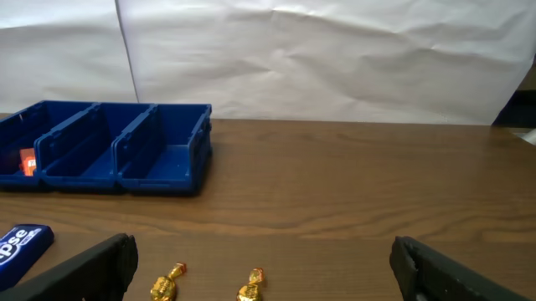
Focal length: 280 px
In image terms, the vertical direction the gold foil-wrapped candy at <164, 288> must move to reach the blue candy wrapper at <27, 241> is up.
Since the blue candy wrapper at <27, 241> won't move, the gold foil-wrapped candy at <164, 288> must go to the left in the image to meet it.
